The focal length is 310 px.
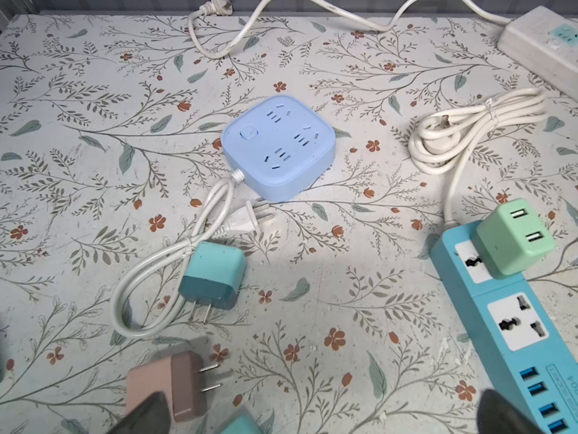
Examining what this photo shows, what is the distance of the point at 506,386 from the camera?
202 mm

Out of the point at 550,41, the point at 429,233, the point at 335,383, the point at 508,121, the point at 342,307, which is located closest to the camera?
the point at 335,383

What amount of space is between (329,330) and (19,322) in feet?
0.84

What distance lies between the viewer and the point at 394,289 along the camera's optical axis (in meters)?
0.26

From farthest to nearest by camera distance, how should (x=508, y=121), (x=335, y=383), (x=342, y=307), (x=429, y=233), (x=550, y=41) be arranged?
(x=550, y=41) > (x=508, y=121) > (x=429, y=233) > (x=342, y=307) > (x=335, y=383)

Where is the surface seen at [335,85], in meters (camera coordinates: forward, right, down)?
(0.395, 0.061, -0.154)

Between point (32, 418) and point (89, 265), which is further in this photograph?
point (89, 265)

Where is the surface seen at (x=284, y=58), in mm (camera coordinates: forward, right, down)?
(428, -3, -196)

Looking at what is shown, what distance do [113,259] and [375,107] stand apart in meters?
0.32

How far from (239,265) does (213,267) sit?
20mm

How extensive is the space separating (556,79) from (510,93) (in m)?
0.09

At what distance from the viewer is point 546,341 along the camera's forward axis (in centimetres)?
20.1

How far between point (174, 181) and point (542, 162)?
39.6 centimetres

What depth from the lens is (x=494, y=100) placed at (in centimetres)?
32.9

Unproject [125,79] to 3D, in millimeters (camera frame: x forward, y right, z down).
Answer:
(426, -203, -161)

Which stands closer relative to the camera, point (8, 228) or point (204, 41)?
point (8, 228)

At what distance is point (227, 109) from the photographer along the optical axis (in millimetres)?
386

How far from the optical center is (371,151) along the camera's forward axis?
33.9 cm

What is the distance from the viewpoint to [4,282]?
29.9cm

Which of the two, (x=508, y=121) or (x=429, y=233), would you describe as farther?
(x=508, y=121)

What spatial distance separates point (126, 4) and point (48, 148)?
0.29 meters

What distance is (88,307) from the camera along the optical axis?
0.28 m

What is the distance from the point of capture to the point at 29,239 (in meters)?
0.32
